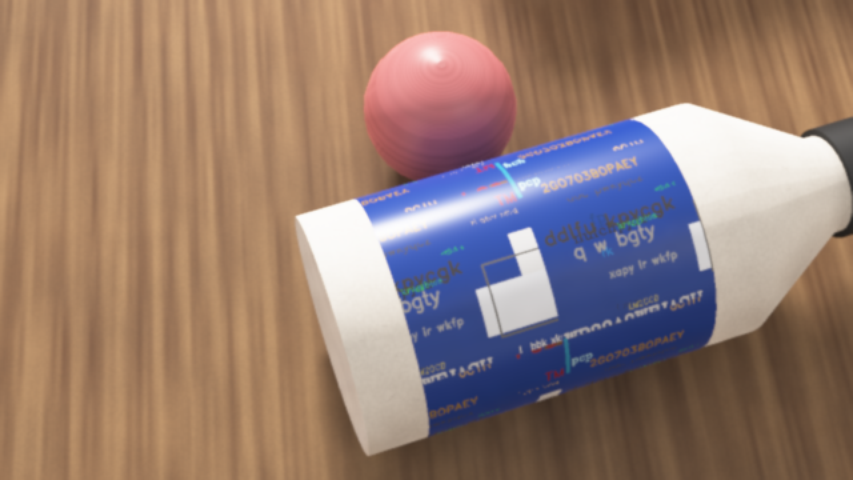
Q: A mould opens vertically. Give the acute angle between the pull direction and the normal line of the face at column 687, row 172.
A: About 2 deg
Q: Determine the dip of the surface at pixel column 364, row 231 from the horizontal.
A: About 19 deg
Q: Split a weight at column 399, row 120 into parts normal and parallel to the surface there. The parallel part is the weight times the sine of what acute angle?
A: About 52 deg
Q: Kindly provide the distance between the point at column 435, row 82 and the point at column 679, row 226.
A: About 8 centimetres
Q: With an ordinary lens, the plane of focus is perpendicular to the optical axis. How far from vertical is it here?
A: About 62 deg
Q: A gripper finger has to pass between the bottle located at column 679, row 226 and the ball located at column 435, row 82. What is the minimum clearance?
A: About 1 centimetre
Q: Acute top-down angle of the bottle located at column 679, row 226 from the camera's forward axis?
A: About 70 deg
